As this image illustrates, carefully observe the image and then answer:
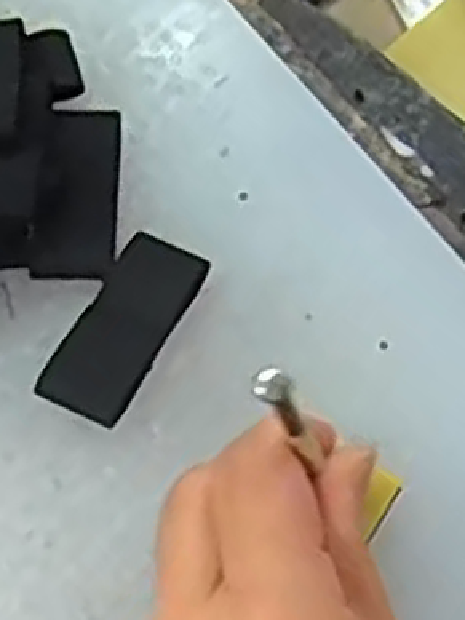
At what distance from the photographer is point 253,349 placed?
1.111 feet

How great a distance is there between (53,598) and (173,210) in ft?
0.42

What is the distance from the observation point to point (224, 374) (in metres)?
0.33

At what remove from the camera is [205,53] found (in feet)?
1.30

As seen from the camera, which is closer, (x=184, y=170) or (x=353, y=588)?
(x=353, y=588)

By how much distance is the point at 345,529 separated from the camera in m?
0.26

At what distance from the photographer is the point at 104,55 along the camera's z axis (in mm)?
397

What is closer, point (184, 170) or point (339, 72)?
point (184, 170)

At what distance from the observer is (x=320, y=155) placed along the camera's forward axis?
1.222 feet

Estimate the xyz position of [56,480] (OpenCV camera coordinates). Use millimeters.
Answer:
(-49, 48, 318)

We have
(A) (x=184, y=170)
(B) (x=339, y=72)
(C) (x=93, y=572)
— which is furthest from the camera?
(B) (x=339, y=72)

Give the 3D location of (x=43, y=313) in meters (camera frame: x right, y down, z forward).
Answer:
(-0.056, 0.001, 0.343)

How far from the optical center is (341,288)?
0.35 m

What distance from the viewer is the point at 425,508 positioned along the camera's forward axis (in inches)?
12.27

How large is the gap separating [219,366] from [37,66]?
0.393ft

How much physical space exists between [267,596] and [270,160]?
0.592 ft

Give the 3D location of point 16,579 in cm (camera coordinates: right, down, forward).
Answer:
(-5.7, 7.2, 30.5)

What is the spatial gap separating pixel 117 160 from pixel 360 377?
0.11 meters

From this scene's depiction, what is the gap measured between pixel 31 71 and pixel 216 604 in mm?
206

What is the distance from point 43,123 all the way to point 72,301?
2.34 inches

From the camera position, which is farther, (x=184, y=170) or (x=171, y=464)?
(x=184, y=170)

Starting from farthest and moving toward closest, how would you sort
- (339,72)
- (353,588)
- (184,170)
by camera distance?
(339,72)
(184,170)
(353,588)

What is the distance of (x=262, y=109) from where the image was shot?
38.2 centimetres
